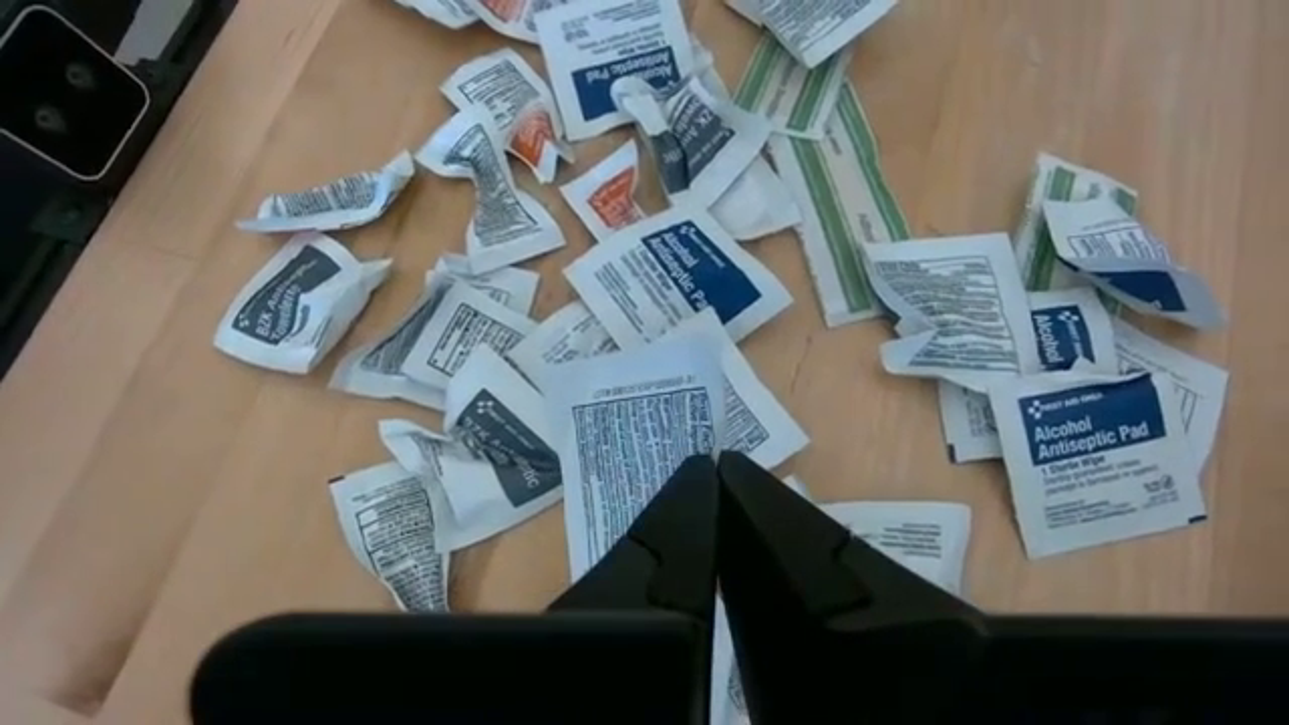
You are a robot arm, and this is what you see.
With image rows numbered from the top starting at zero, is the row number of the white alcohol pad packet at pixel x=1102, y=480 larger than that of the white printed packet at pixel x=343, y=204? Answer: yes
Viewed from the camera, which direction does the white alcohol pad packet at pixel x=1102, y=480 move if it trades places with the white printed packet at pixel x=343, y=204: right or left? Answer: left
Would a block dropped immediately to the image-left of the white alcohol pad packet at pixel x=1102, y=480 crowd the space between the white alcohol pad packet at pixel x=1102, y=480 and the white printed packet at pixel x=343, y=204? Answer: yes
